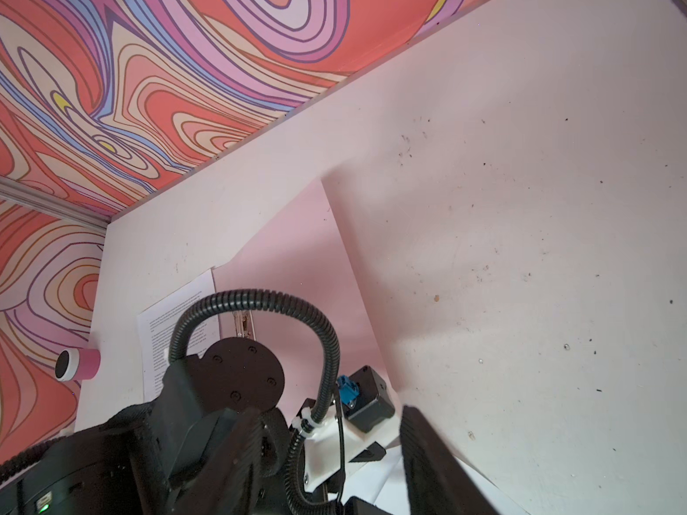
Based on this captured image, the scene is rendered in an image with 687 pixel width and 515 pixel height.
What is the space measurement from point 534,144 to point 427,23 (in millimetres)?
279

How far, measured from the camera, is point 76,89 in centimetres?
49.6

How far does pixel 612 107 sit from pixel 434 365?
0.329 metres

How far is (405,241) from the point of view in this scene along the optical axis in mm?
399

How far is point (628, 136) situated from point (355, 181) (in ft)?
1.018

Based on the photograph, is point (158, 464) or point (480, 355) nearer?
point (158, 464)

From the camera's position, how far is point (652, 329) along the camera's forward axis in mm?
278

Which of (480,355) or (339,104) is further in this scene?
(339,104)

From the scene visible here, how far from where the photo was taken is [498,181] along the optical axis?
1.209ft

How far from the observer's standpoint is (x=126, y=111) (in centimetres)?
54.7

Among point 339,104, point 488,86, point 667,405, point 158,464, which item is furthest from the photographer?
point 339,104

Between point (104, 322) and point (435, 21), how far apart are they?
2.932 feet

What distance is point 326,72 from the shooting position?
0.537 m

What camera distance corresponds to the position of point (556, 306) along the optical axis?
311mm

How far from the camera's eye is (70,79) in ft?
1.574

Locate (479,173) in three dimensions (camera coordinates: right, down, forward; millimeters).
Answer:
(170, -99, 381)

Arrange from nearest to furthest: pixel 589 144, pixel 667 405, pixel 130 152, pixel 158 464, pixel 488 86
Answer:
pixel 158 464, pixel 667 405, pixel 589 144, pixel 488 86, pixel 130 152

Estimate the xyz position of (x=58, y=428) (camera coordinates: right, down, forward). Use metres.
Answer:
(-0.640, 0.358, 0.622)

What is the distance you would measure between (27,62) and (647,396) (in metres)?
0.895

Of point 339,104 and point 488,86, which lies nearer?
point 488,86

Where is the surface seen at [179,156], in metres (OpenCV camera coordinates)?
(-0.380, -0.218, 0.659)

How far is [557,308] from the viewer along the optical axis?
31.0 cm

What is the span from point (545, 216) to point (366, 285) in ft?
0.715
